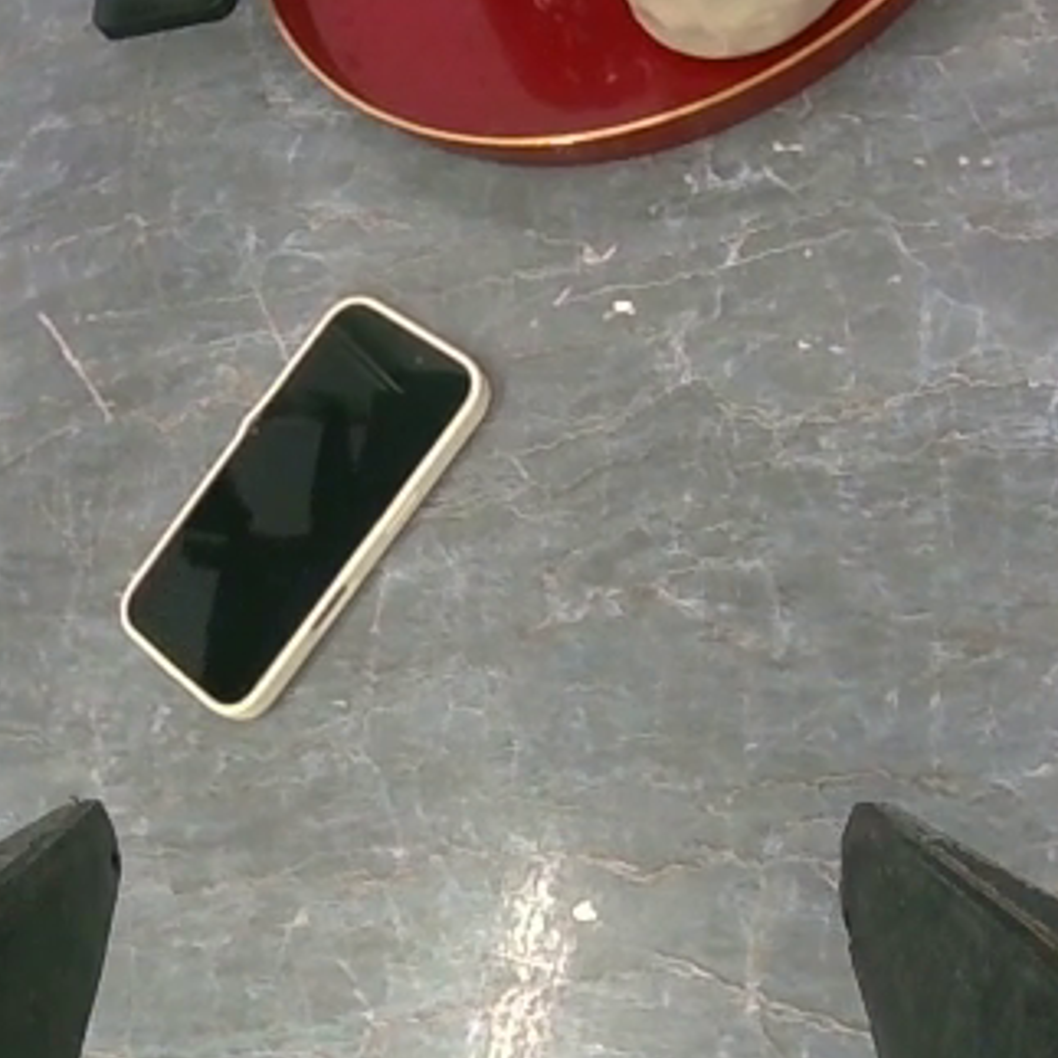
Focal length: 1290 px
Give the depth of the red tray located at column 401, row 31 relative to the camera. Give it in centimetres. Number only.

49.7

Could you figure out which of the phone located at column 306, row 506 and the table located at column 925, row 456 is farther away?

phone

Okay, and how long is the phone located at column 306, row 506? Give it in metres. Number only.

0.153

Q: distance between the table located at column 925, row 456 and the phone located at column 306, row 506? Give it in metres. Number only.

0.207

